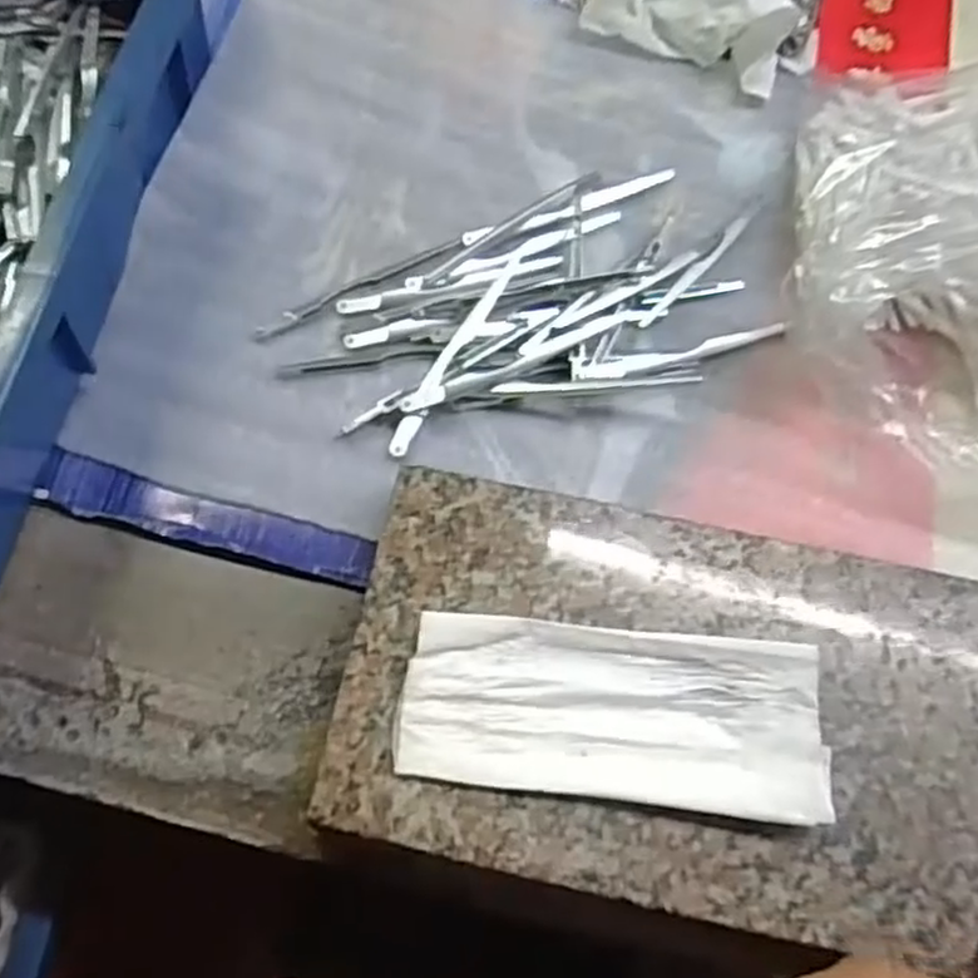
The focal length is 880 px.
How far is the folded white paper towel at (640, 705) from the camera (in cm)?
28.8
